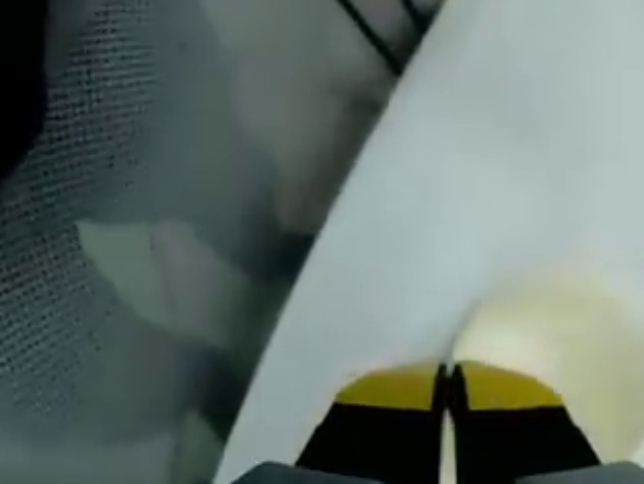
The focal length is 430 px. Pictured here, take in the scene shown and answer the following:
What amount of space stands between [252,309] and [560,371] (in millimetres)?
180

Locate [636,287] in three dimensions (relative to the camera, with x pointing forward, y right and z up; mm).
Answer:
(204, 177, -33)

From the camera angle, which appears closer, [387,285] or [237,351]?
[387,285]

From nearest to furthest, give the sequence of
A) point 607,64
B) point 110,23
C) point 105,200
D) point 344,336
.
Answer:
point 110,23
point 105,200
point 344,336
point 607,64

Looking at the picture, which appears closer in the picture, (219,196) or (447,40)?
(219,196)

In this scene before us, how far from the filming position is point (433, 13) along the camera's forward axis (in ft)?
0.967

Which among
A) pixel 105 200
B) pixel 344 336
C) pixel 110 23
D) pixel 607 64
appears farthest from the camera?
pixel 607 64

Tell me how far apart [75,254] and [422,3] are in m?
0.282

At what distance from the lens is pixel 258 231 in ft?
0.841

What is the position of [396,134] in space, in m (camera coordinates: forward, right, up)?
(0.253, 0.044, 0.064)

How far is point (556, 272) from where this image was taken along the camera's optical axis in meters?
0.215

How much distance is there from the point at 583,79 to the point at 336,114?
178 mm

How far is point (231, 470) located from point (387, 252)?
5.78 inches

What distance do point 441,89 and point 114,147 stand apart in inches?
7.82

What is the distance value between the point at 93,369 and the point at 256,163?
145mm

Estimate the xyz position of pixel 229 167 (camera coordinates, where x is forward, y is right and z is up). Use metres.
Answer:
(0.230, -0.051, 0.038)

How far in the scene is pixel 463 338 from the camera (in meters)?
0.206

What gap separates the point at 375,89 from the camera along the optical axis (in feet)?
0.931

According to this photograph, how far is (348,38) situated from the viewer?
0.826 feet

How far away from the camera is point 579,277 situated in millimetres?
212

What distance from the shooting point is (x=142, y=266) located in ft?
0.691

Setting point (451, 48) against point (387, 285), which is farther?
point (451, 48)

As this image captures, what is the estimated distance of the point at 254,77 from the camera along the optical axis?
221 millimetres
